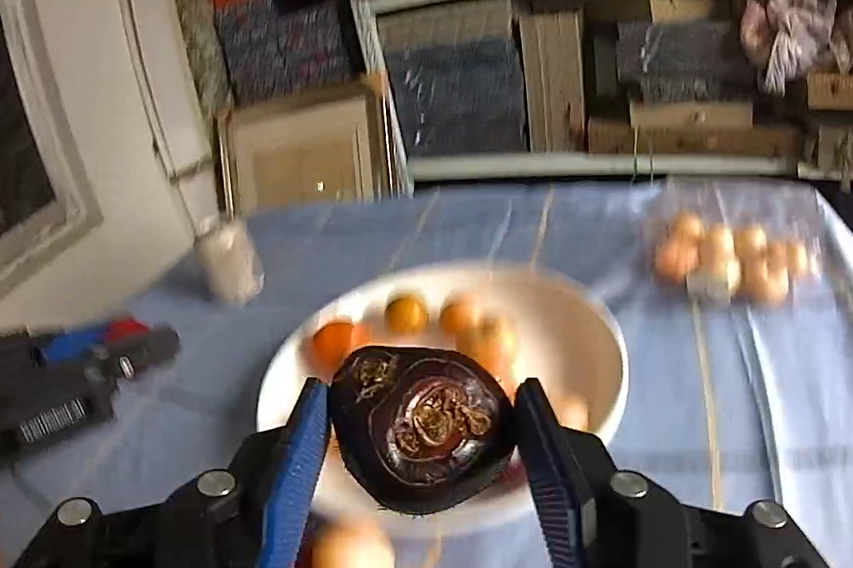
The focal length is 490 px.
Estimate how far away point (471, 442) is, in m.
0.111
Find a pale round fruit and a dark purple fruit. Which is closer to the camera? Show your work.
Pale round fruit: at (353, 558), depth ≈ 20.9 cm
Dark purple fruit: at (425, 439), depth ≈ 11.1 cm
Compare the depths: 11.1 < 20.9
Answer: dark purple fruit
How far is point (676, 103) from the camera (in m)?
1.099
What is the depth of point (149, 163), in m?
1.403
